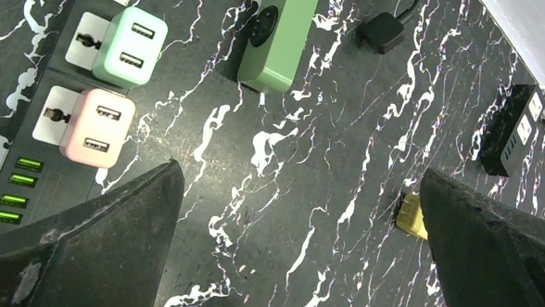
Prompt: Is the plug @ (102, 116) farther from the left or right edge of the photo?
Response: right

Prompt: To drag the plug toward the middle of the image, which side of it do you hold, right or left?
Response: right

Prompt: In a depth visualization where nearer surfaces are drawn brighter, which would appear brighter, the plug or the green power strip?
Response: the plug

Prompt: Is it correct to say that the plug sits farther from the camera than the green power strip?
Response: no

